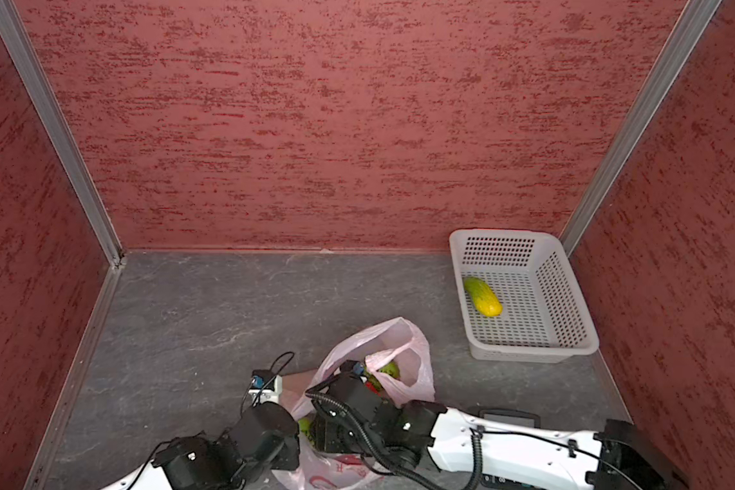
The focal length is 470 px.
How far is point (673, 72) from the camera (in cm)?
89.0
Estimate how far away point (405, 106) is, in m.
0.953
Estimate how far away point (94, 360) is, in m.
1.031
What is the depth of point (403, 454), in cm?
58.1
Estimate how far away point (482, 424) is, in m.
0.544
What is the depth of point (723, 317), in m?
0.783
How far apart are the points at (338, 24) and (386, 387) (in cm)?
64.4
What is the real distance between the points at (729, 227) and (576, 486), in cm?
60.6
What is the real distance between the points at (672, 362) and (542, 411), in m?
0.252
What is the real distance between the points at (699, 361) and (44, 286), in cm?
125.4
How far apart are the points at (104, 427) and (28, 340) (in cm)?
22.4
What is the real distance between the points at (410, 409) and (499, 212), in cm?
75.2
